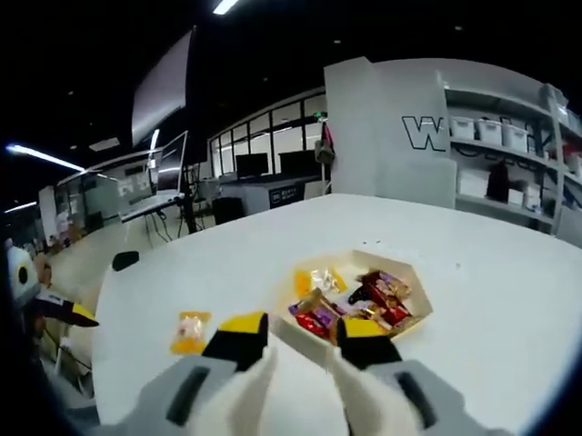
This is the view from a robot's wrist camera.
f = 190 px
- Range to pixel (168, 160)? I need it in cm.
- The camera is 65 centimeters from pixel (168, 160).
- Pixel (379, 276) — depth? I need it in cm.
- It's roughly 25 centimeters from the lens.
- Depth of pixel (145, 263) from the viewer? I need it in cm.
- It's about 37 centimeters away.
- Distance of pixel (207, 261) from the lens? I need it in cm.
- Roughly 39 centimeters.
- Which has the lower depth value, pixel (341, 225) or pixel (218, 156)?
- It's pixel (341, 225).
